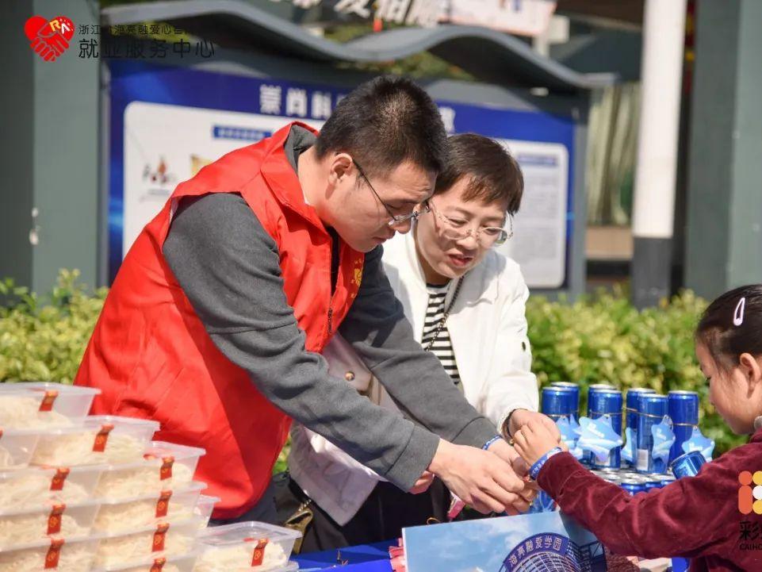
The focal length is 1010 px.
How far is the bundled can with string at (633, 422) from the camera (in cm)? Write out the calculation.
Endpoints: (650, 389), (628, 465)
True span ~ 21.0 cm
Span in the image = sqrt((650 - 628)**2 + (465 - 389)**2) = 79 px
Distance = focal length * true span / span in the image = 1010 * 21.0 / 79 = 268.5 cm
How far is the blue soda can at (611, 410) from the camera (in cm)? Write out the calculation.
Endpoints: (613, 388), (610, 468)
True span ~ 20.9 cm
Span in the image = sqrt((613 - 610)**2 + (468 - 388)**2) = 80 px
Distance = focal length * true span / span in the image = 1010 * 20.9 / 80 = 263.9 cm
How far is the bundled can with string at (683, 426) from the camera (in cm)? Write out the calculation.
Endpoints: (670, 391), (670, 462)
True span ~ 18.7 cm
Span in the image = 462 - 391 = 71 px
Distance = focal length * true span / span in the image = 1010 * 18.7 / 71 = 266.0 cm
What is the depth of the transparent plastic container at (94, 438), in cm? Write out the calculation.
Endpoints: (38, 439), (159, 429)
True span ~ 21.0 cm
Span in the image = sqrt((159 - 38)**2 + (439 - 429)**2) = 121 px
Distance = focal length * true span / span in the image = 1010 * 21.0 / 121 = 175.3 cm
